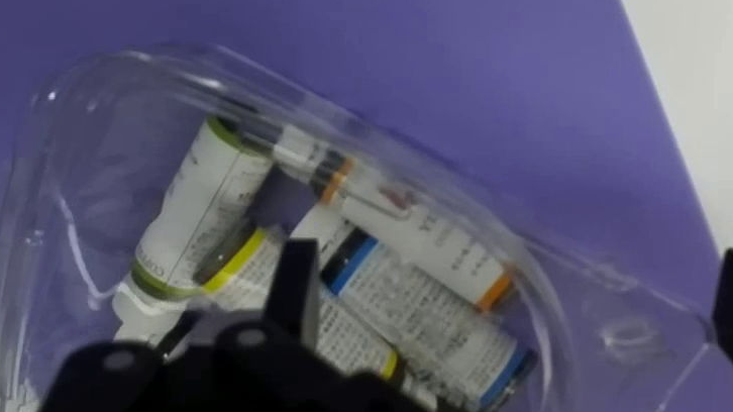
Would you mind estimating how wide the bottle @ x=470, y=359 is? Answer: 1 inch.
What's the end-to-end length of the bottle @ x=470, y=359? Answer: 3 inches.
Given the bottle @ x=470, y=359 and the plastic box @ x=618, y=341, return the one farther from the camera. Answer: The bottle.
